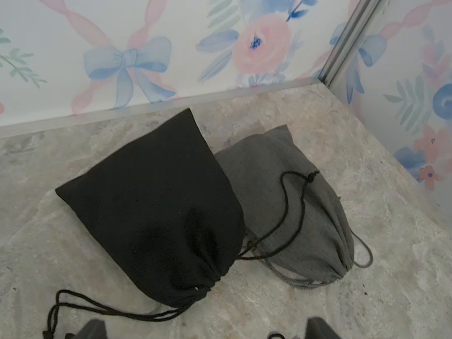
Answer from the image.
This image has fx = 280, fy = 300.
<question>From the camera's view, the black pouch at (155, 204) is on which side of the grey pouch at (320, 253): left or right?
(A) left
(B) right</question>
<answer>(A)</answer>
<question>Turning the photo upside down by spinning it 180 degrees, on which side would the grey pouch at (320, 253) appear, right or left?
(A) right
(B) left</question>
<answer>(B)</answer>
<question>If a hand at the photo's centre reaches for the black pouch at (155, 204), does it go left or right?
(A) left
(B) right</question>
<answer>(A)</answer>
